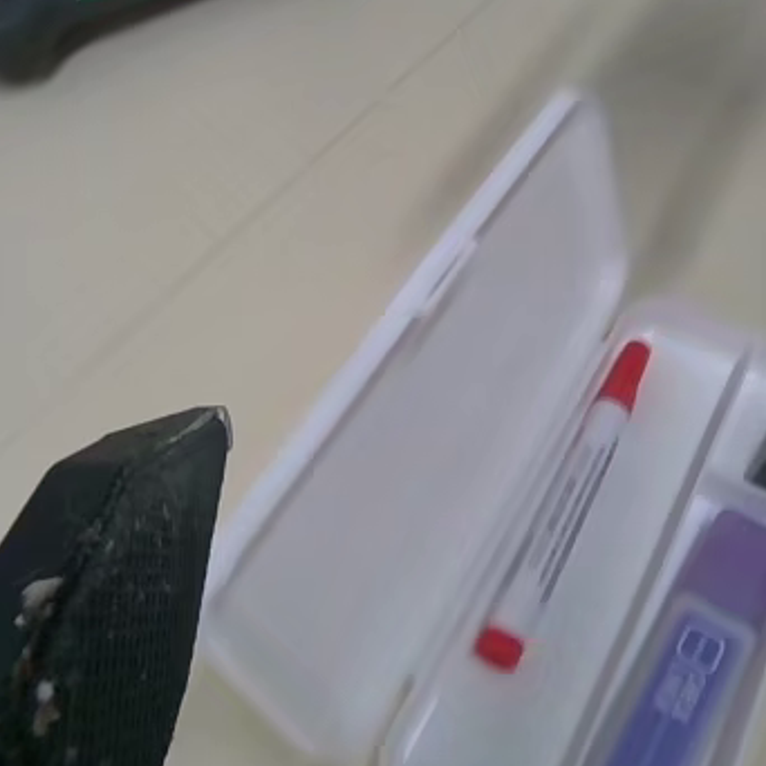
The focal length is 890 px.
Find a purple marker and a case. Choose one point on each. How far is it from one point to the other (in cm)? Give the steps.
Purple marker: at (729, 585), depth ≈ 25.6 cm
Case: at (359, 565), depth ≈ 21.8 cm
Difference in the image plane ≈ 10.4 cm
Depth difference = 25.6 − 21.8 = 3.8 cm
Straight-line distance = √(difference in the image plane² + depth difference²) = √(10.4² + 3.8²) = 11.1 cm
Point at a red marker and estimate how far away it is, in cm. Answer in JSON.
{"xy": [529, 585], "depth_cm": 26.1}
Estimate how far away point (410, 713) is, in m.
0.246
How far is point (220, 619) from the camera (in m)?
0.176
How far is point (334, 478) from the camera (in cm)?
20.2
